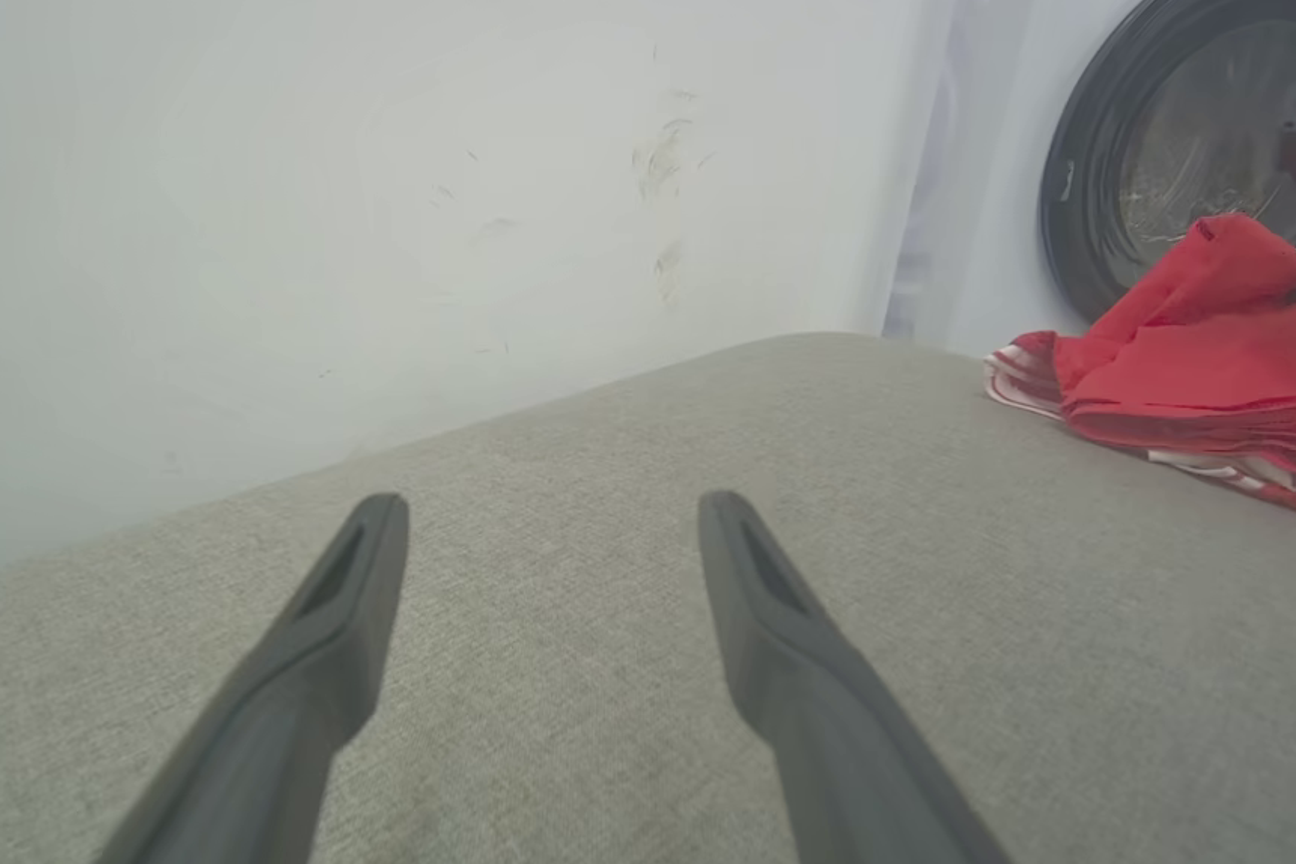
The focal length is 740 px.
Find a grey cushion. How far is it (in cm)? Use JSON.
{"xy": [1222, 694], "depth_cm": 20.9}
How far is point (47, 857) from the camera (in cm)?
15.0
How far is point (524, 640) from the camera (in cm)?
21.8
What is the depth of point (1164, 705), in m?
0.203
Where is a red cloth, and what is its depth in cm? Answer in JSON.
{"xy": [1250, 386], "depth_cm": 33.1}
